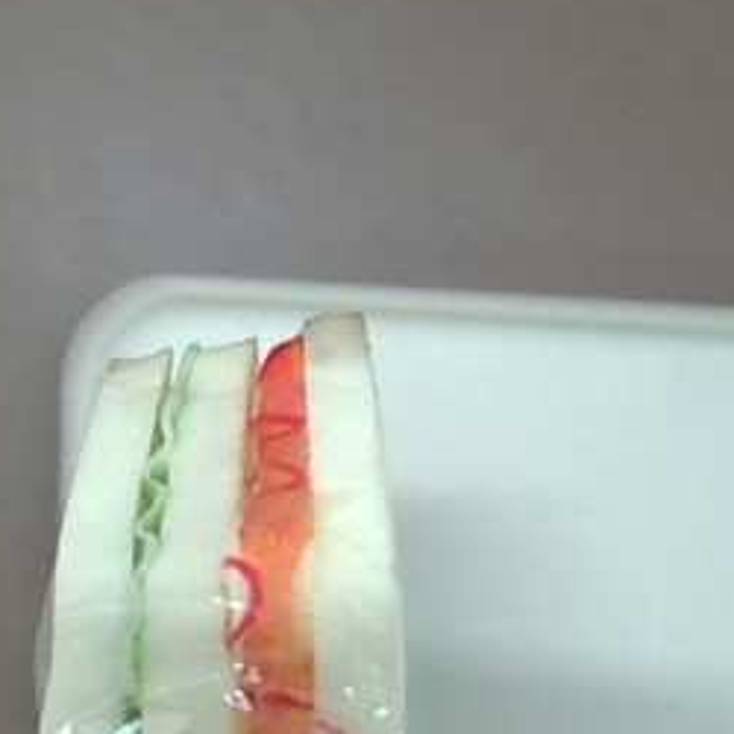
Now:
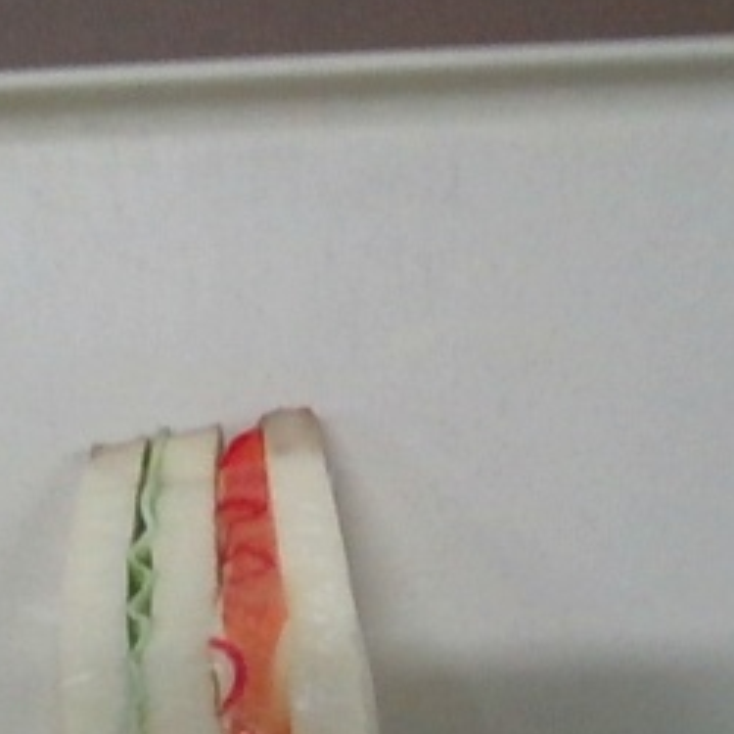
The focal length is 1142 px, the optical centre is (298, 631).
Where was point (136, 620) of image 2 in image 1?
moved
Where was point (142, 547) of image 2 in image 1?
moved
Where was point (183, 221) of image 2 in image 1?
[651, 394]
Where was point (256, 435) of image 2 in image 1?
moved
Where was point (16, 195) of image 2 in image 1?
[547, 365]
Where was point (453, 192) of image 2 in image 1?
out of view
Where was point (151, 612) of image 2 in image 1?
moved
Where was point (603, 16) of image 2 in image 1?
out of view
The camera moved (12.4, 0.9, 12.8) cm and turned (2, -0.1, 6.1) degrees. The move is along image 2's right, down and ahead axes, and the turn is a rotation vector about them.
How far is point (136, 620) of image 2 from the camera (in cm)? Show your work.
Match in image 1: it moved, so can't triangulate
Depth: about 18.0 cm
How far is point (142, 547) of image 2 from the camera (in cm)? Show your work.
Match in image 1: it moved, so can't triangulate
Depth: about 19.1 cm
